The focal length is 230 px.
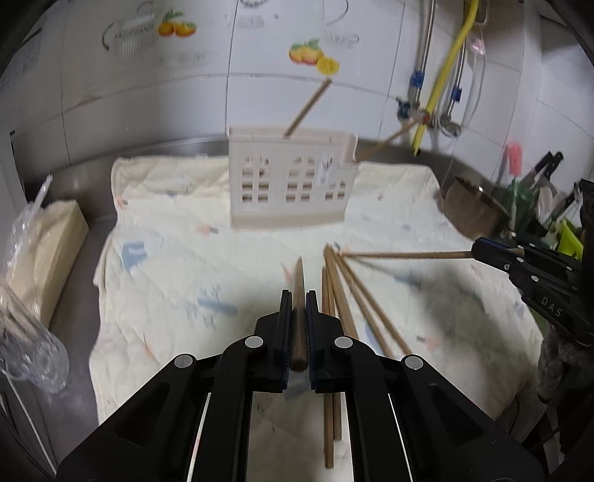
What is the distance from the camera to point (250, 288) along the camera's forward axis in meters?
0.261

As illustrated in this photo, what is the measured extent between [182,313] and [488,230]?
0.579m

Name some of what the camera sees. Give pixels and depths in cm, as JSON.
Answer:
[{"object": "cream utensil caddy", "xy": [288, 182], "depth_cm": 30.4}, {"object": "mat", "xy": [167, 267], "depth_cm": 25.9}, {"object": "steel pot", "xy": [472, 211], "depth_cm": 38.2}]

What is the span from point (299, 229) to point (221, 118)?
0.774 ft

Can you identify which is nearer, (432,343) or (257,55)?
(432,343)

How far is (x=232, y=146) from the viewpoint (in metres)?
0.254

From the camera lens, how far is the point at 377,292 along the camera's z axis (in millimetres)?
278

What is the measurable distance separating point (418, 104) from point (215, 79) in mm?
413

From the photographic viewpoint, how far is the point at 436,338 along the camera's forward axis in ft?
0.744

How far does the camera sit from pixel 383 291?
281 millimetres

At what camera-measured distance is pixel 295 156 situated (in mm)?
279

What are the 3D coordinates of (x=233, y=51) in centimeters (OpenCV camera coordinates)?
(-10.6, -30.4, 26.4)

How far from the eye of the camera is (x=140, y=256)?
25.7cm

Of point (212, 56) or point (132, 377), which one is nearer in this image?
point (132, 377)

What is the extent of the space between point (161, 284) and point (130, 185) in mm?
196

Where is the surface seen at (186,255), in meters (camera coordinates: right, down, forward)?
(-0.152, 0.021, 0.281)

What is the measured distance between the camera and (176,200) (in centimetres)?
34.4

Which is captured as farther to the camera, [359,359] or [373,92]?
[373,92]
